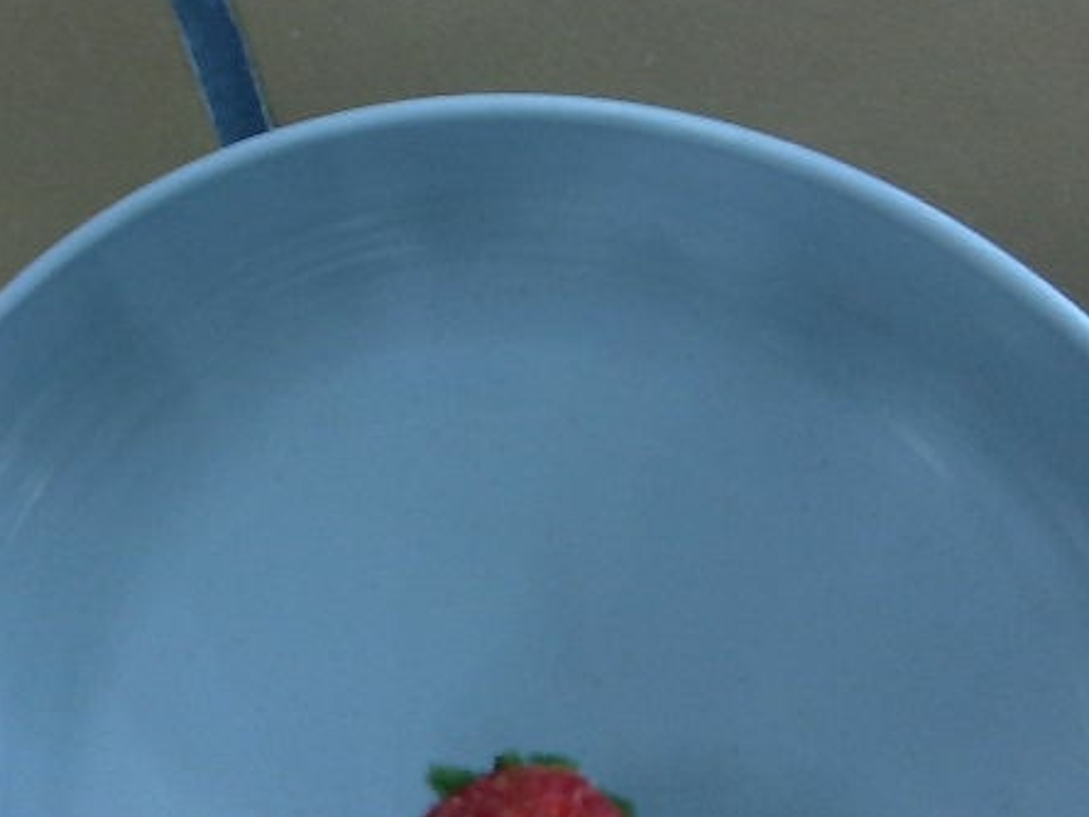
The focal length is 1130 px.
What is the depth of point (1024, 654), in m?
0.142
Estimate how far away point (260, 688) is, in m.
0.163
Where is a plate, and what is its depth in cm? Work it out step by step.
Pixel: (456, 429)
Edge pixels: (483, 96), (483, 757)
Size in the image = 757 - 96 = 661 px
Real size ~ 9.0 cm
Distance = focal length * real size / size in the image = 1130 * 9.0 / 661 = 15.4 cm
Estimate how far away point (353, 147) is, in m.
0.147
